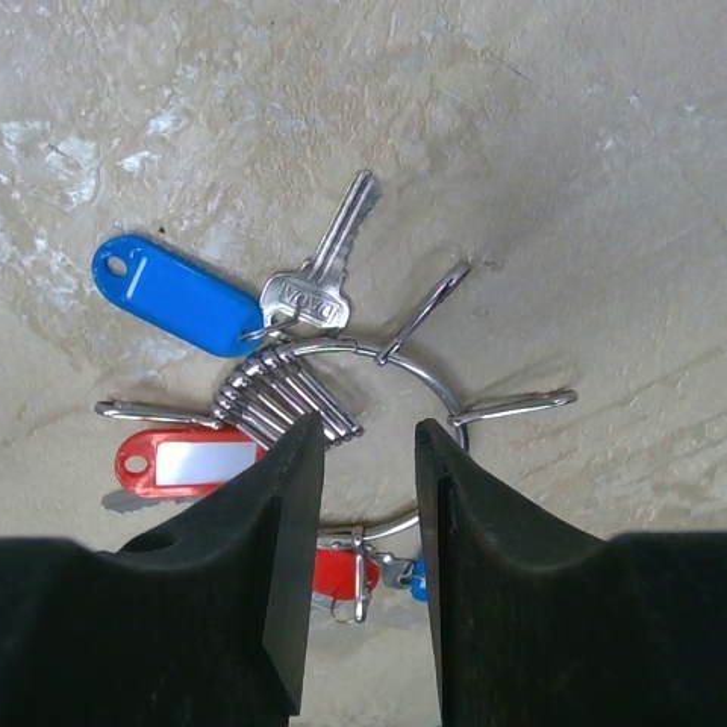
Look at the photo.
Pulling the blue tag at pixel (174, 296) toward the side edge of the photo it's farthest from: right or left?

right

Moving sideways, through which edge could the blue tag at pixel (174, 296) leave the frame after the shorter trip: right or left?

left

Sliding the red tag at pixel (190, 462) straight sideways out of the frame, which way is the shorter trip, left or right?

left

To move the view from the silver key at pixel (329, 258) over to the red tag at pixel (190, 462), should the camera pan left or right?

left

